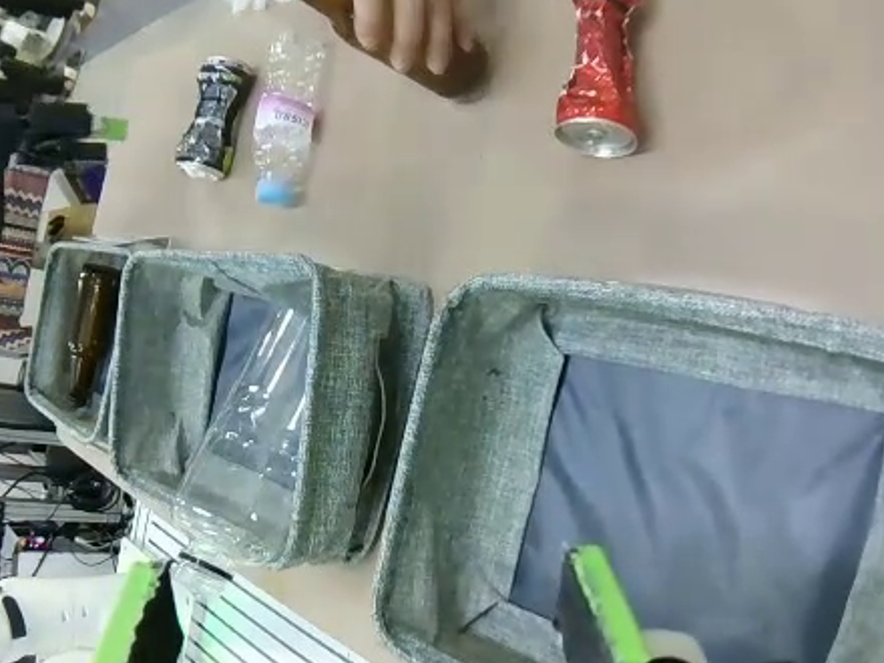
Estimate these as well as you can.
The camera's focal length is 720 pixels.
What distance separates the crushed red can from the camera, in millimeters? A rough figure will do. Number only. 397
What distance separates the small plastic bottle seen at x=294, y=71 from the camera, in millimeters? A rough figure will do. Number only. 681
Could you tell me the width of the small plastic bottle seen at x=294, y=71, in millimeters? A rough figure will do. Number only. 55
